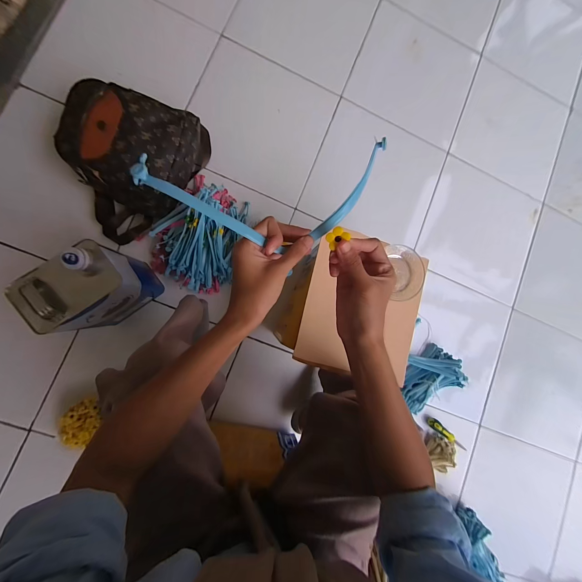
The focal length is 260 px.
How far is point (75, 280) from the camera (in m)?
0.501
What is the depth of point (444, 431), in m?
0.770
